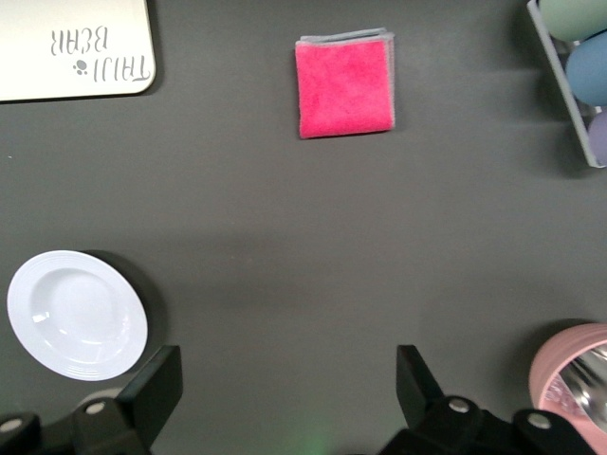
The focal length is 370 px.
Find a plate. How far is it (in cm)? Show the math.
Location: (77, 315)
Edges: (25, 264), (129, 368)
Size in pixels = √((129 − 25)² + (368 − 264)²) = 147 px
True size ≈ 22.0 cm
Distance from the camera = focal length × true size / size in pixels = 370 × 22.0 / 147 = 55.4 cm
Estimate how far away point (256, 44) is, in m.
0.467
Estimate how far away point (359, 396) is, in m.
0.585
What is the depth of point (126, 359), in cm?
57.2
